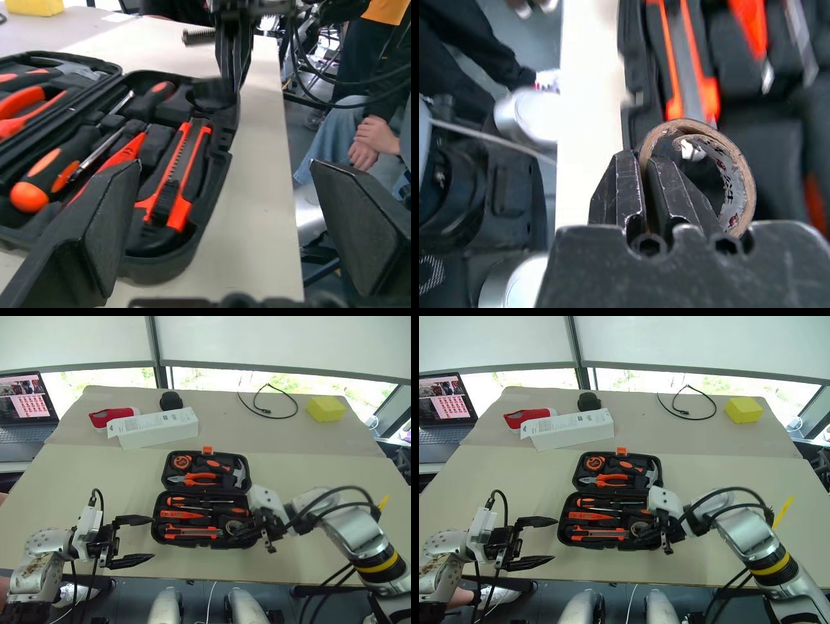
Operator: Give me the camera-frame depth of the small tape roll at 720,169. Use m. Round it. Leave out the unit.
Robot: 0.10
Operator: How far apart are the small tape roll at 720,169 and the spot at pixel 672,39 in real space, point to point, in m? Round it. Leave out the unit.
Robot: 0.09
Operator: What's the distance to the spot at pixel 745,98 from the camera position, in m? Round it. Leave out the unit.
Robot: 0.14
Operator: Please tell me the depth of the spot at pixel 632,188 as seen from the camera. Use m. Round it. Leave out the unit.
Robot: 0.07
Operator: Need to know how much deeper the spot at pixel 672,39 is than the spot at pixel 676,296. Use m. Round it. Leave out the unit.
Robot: 0.11
